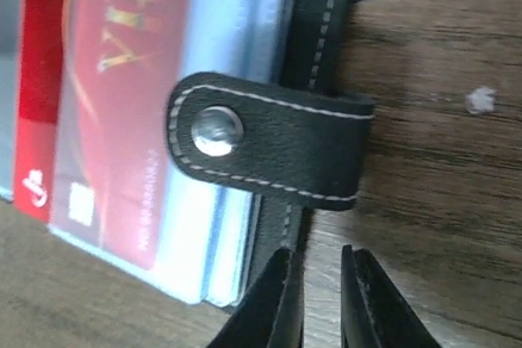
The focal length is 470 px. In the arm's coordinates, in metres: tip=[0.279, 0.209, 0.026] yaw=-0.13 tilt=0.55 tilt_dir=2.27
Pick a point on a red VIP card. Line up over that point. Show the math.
Red VIP card: at (126, 13)
Spot straight below the gripper: (347, 252)
Offset right in the picture ≈ -0.051 m
Offset up in the picture ≈ 0.056 m
Picture right, in the arm's axes = (cos(yaw), sin(yaw)) = (cos(-0.13), sin(-0.13)) = (0.992, -0.130)
Picture up, in the arm's axes = (-sin(yaw), cos(yaw)) = (0.130, 0.992)
Move = offset right × picture right + offset up × picture up = -0.051 × (0.992, -0.130) + 0.056 × (0.130, 0.992) = (-0.043, 0.062) m
Goal = tip + move = (0.279, 0.209) + (-0.043, 0.062) = (0.236, 0.271) m
Distance to move = √((-0.043)² + 0.062²) = 0.075 m
Lined up already (within 0.02 m)? 0.075 ≥ 0.02, so no
